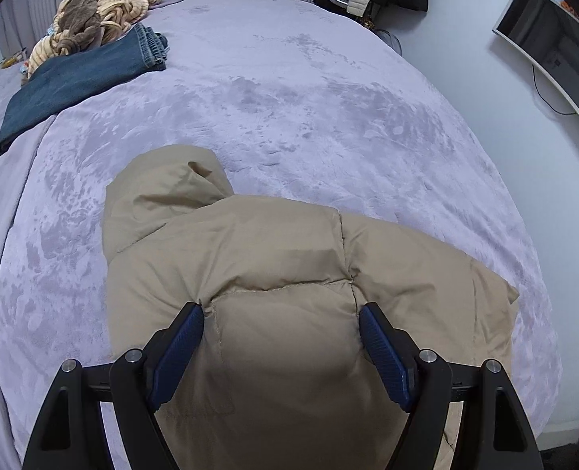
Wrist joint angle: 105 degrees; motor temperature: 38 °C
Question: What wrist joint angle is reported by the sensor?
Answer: The reported wrist joint angle is 105 degrees.

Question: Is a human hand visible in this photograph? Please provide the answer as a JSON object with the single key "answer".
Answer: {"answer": "no"}

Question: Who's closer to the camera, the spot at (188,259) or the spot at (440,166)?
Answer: spot at (188,259)

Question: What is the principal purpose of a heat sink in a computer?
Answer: A heat sink draws heat away from components such as the processor to prevent overheating.

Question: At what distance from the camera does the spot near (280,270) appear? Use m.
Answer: 0.128

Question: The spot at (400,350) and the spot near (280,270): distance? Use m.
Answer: 0.073

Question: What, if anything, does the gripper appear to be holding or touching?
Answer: The gripper's fingers appear to be touching a crumpled khaki fabric item.

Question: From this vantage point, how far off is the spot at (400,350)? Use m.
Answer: 0.077

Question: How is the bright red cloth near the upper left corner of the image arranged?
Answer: That cloth is dark blue, not red.

